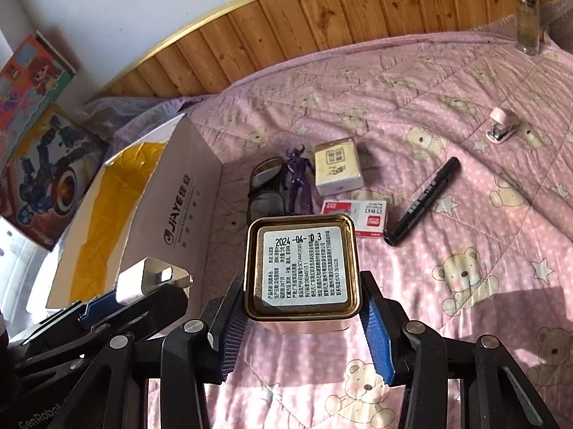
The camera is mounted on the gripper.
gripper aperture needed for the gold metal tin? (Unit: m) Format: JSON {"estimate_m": 0.047}
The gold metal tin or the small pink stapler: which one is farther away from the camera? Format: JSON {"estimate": "small pink stapler"}
